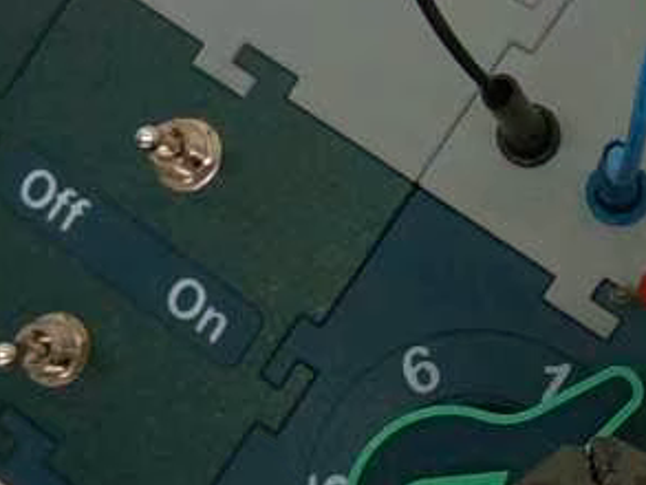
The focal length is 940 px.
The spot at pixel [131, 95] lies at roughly 23 centimeters from the camera.
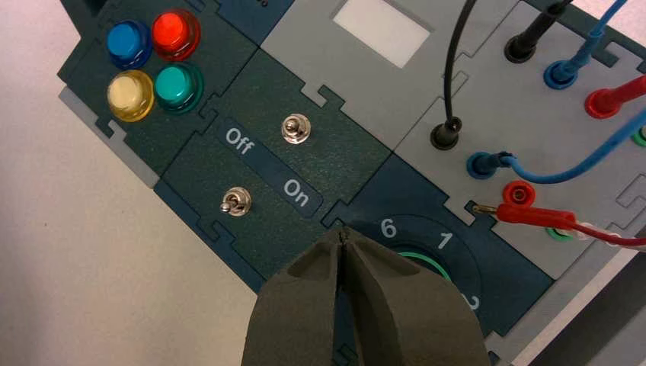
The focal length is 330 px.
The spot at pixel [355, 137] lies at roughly 17 centimeters from the camera.
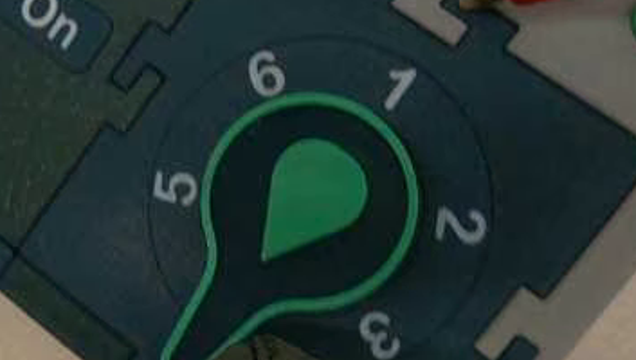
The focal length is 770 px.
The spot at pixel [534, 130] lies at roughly 16 centimeters from the camera.
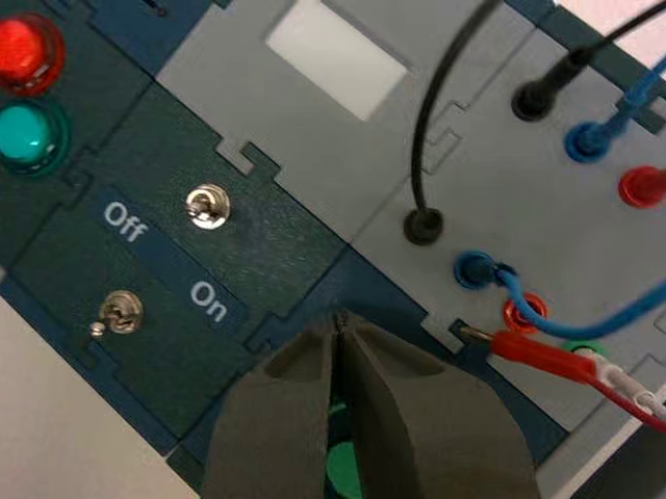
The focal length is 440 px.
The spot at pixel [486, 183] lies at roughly 16 centimeters from the camera.
